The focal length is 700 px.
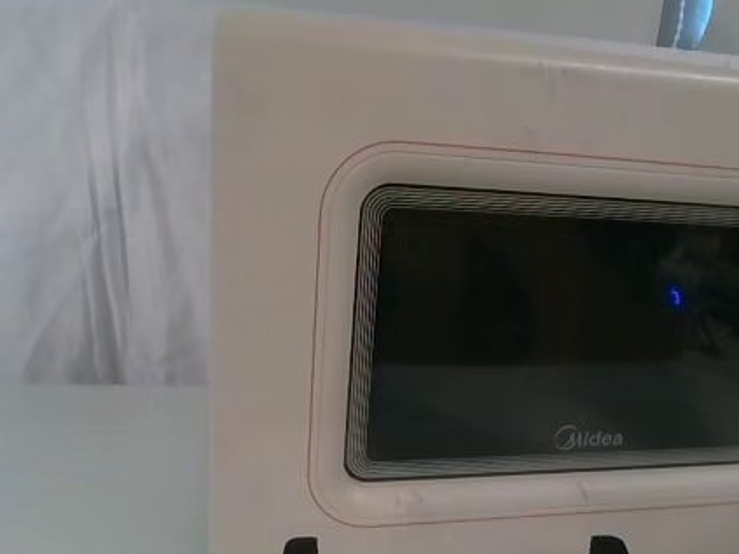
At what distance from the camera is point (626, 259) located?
0.947 ft

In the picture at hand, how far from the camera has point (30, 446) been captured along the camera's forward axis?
46.6cm

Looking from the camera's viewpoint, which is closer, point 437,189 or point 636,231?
point 437,189

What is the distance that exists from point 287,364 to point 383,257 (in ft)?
0.18

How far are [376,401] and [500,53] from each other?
143 mm

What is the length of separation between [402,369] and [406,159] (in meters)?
0.09

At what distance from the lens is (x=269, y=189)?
0.806ft

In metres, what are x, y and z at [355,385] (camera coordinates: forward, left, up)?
(0.279, 0.005, -0.044)

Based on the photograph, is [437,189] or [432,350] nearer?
[437,189]

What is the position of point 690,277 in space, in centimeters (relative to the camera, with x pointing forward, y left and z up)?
(29.8, -14.2, 0.0)

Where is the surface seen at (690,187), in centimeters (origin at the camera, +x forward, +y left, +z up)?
(27.8, -13.2, 3.7)

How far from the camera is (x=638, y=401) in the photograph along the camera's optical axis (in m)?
0.31

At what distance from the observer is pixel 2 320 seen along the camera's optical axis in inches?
24.26

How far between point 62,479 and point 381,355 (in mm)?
261

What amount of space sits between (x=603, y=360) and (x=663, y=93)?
11.5cm

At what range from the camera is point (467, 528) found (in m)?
0.30

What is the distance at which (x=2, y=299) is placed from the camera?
61.2cm

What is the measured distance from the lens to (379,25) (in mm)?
245

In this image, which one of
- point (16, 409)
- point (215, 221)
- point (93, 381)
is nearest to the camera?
point (215, 221)

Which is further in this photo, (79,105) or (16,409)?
(79,105)

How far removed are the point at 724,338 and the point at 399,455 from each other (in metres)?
0.16

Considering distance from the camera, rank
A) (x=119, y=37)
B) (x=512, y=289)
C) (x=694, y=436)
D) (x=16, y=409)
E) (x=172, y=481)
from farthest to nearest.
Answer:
(x=119, y=37) > (x=16, y=409) > (x=172, y=481) > (x=694, y=436) > (x=512, y=289)

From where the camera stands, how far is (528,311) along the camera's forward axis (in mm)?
288
